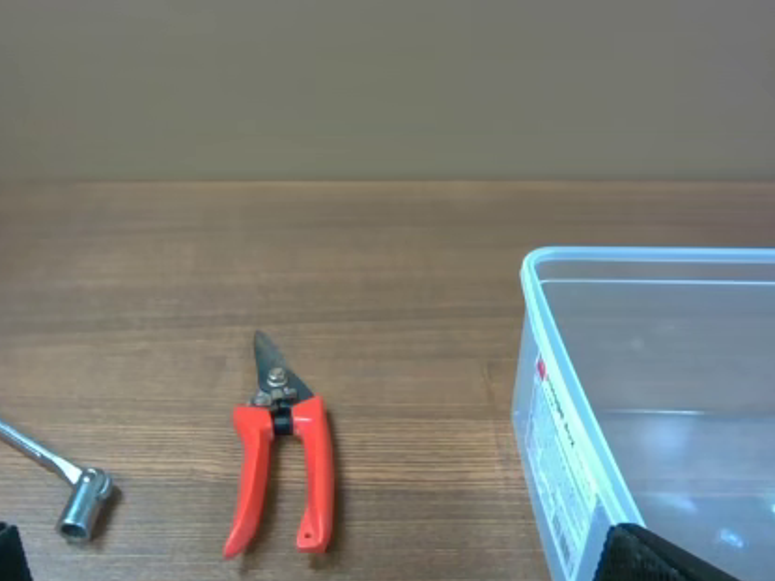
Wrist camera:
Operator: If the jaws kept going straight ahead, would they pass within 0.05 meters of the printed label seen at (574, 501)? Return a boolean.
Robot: False
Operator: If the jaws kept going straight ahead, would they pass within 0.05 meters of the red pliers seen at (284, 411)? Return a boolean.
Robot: False
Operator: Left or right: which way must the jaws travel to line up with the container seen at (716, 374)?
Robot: For the container seen at (716, 374), it's right.
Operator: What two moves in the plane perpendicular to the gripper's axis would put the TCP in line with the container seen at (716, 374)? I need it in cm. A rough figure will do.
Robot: The in-plane displacement from the gripper axis to the container seen at (716, 374) amounts to 21 centimeters right and 8 centimeters down.
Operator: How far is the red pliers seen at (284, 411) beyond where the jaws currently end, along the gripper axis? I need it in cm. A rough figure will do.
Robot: 21 centimeters.
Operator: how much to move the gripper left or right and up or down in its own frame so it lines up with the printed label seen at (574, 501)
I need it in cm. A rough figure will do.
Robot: It's 9 centimeters right and 7 centimeters down.
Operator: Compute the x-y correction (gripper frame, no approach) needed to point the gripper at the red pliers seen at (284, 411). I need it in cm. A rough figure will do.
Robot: It's 2 centimeters left and 11 centimeters down in the gripper's frame.
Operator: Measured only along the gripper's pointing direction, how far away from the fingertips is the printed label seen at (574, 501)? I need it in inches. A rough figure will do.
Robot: 4 inches.
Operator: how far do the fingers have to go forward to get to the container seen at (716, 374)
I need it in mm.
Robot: 206 millimeters forward.
